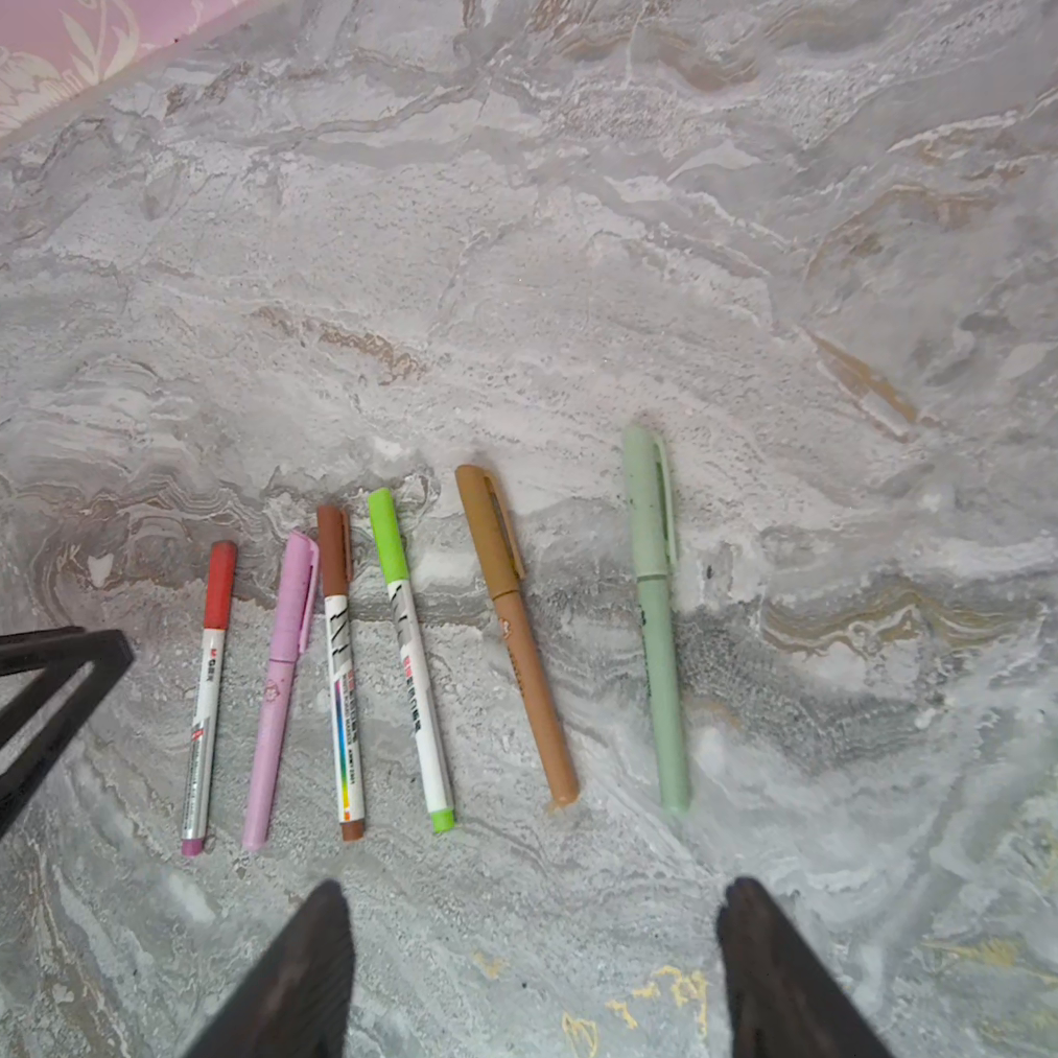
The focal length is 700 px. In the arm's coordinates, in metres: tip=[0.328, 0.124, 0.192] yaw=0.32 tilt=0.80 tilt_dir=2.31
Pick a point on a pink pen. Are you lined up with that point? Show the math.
Pink pen: pixel (299, 563)
Where the gripper would land if lowered straight down: (719, 794)
Offset right in the picture ~ -0.189 m
Offset up in the picture ~ 0.092 m
Picture right, in the arm's axes = (cos(yaw), sin(yaw)) = (cos(0.32), sin(0.32)) = (0.949, 0.315)
Picture up, in the arm's axes = (-sin(yaw), cos(yaw)) = (-0.315, 0.949)
Move = offset right * picture right + offset up * picture up = -0.189 * (0.949, 0.315) + 0.092 * (-0.315, 0.949) = (-0.208, 0.028) m
Goal = tip + move = (0.328, 0.124) + (-0.208, 0.028) = (0.120, 0.152) m
Distance to move = sqrt((-0.208)**2 + 0.028**2) = 0.210 m
Lined up (within 0.02 m)? 0.210 >= 0.02, so no
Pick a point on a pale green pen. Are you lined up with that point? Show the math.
Pale green pen: pixel (654, 523)
Where the gripper would land if lowered straight down: (719, 794)
Offset right in the picture ~ -0.017 m
Offset up in the picture ~ 0.093 m
Picture right, in the arm's axes = (cos(yaw), sin(yaw)) = (cos(0.32), sin(0.32)) = (0.949, 0.315)
Picture up, in the arm's axes = (-sin(yaw), cos(yaw)) = (-0.315, 0.949)
Move = offset right * picture right + offset up * picture up = -0.017 * (0.949, 0.315) + 0.093 * (-0.315, 0.949) = (-0.045, 0.083) m
Goal = tip + move = (0.328, 0.124) + (-0.045, 0.083) = (0.283, 0.207) m
Distance to move = sqrt((-0.045)**2 + 0.083**2) = 0.094 m
Lined up (within 0.02 m)? 0.094 >= 0.02, so no
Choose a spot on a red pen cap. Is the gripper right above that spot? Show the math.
Red pen cap: pixel (222, 549)
Where the gripper would land if lowered straight down: (719, 794)
Offset right in the picture ~ -0.242 m
Offset up in the picture ~ 0.102 m
Picture right, in the arm's axes = (cos(yaw), sin(yaw)) = (cos(0.32), sin(0.32)) = (0.949, 0.315)
Picture up, in the arm's axes = (-sin(yaw), cos(yaw)) = (-0.315, 0.949)
Move = offset right * picture right + offset up * picture up = -0.242 * (0.949, 0.315) + 0.102 * (-0.315, 0.949) = (-0.262, 0.021) m
Goal = tip + move = (0.328, 0.124) + (-0.262, 0.021) = (0.066, 0.145) m
Distance to move = sqrt((-0.262)**2 + 0.021**2) = 0.263 m
Lined up (within 0.02 m)? 0.263 >= 0.02, so no
